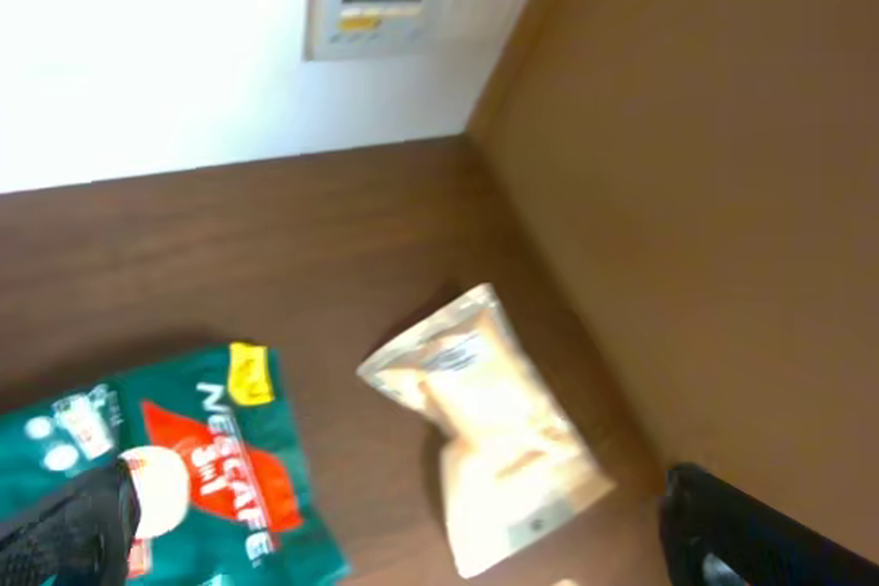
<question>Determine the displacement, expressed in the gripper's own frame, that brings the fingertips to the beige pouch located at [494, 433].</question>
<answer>3.3 in to the right, 9.6 in down and 12.2 in forward</answer>
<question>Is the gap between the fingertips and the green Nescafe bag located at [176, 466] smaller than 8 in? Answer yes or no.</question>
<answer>no</answer>
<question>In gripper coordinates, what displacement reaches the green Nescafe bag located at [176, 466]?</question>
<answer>5.8 in to the left, 6.9 in down and 7.6 in forward</answer>
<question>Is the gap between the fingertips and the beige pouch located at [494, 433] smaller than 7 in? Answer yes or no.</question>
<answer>no</answer>
